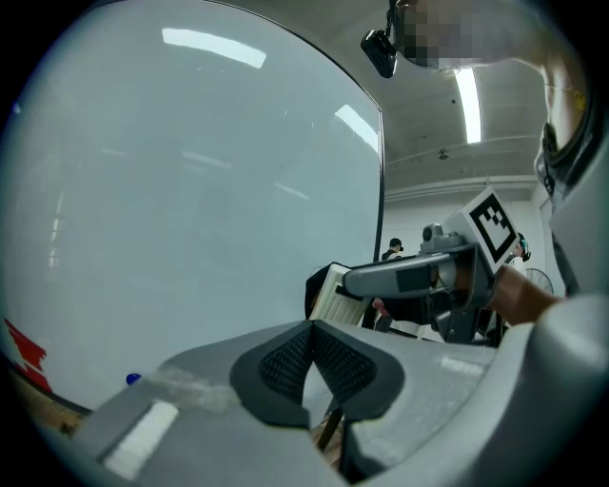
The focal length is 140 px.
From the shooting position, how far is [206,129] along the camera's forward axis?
12.4 cm

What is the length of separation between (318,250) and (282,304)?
0.330ft

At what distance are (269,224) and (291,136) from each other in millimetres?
150

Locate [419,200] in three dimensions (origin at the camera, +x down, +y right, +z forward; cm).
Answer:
(-96.5, 239.0, 254.4)

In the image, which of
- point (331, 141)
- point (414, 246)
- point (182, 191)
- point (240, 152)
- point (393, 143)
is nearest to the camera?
point (182, 191)

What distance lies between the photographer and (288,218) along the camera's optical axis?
198 millimetres

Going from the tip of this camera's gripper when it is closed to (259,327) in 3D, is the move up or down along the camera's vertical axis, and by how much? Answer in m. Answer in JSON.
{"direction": "down", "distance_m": 0.057}

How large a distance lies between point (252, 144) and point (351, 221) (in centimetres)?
22.1

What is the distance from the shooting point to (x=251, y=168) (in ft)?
0.536

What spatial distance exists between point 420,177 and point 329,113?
10.655 ft

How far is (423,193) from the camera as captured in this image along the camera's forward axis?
2.360m

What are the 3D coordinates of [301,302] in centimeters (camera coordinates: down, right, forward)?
(8.9, -1.0, 21.2)

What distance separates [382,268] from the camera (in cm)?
11.6

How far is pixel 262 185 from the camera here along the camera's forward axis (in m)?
0.173

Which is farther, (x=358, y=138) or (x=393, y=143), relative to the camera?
(x=393, y=143)

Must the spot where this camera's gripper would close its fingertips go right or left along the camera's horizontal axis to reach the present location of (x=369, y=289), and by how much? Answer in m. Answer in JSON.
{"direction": "right", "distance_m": 0.047}

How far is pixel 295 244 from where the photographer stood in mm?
206

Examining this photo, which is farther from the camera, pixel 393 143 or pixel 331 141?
pixel 393 143

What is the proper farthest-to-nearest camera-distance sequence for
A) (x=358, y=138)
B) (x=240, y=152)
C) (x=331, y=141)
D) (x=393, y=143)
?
(x=393, y=143) > (x=358, y=138) > (x=331, y=141) > (x=240, y=152)

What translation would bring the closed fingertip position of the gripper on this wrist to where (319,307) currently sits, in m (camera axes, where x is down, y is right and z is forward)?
(0.010, 0.004, 0.027)

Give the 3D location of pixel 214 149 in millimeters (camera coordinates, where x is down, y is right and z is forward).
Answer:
(-113, -110, 134)

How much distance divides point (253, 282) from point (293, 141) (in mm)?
219

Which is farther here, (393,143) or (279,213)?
(393,143)

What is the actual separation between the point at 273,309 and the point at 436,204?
139.12 inches

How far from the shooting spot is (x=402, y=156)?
222.1cm

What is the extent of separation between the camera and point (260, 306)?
0.174 metres

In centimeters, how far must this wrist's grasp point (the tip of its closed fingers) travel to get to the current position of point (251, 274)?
9.8
